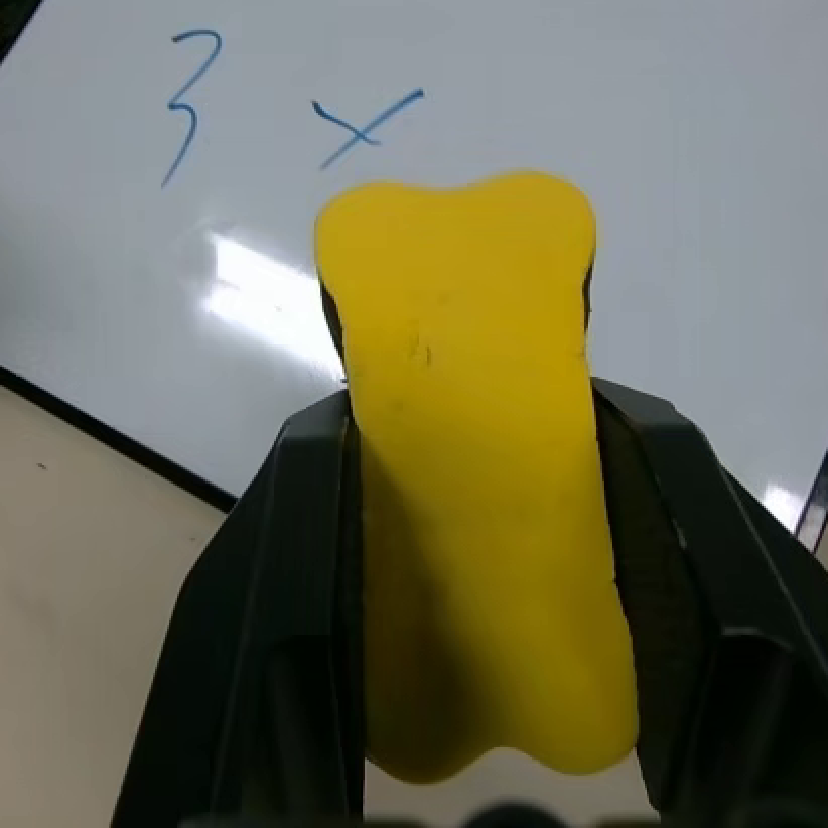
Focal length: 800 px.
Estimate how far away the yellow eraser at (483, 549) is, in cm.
8.9
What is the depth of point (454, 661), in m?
0.081
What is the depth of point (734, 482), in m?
0.076
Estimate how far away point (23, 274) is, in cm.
24.1
